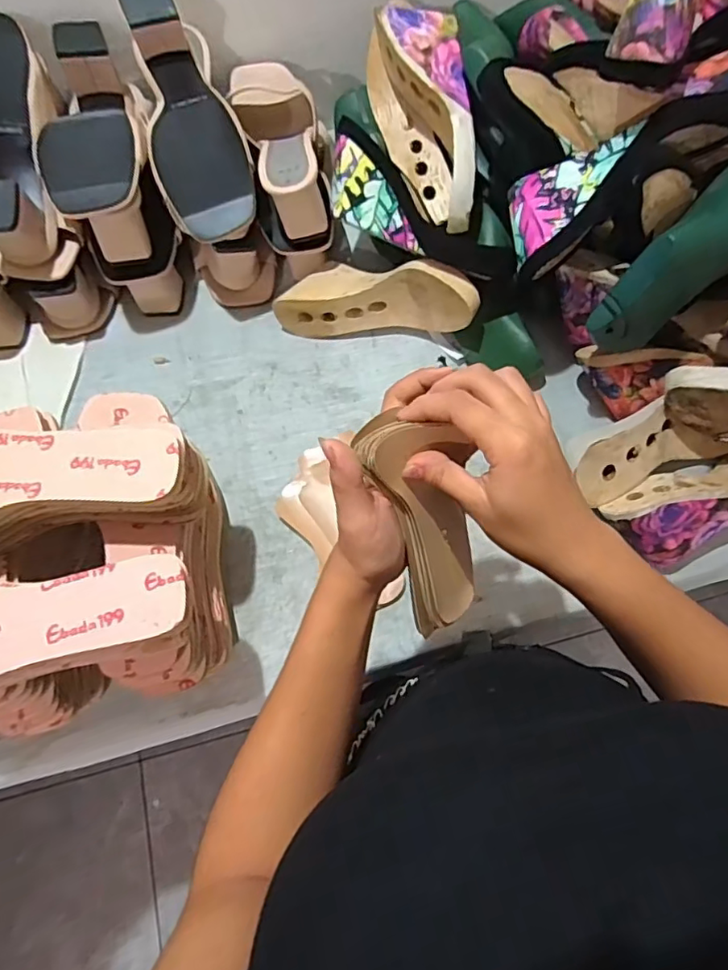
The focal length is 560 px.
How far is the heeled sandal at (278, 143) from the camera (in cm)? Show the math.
Edges: (257, 63), (324, 244)
Physical size ≈ 20.9 cm
Size in pixels = √((324 − 257)² + (244 − 63)²) = 193 px
Distance from the camera = focal length × physical size ÷ size in pixels = 560 × 20.9 ÷ 193 = 60.6 cm
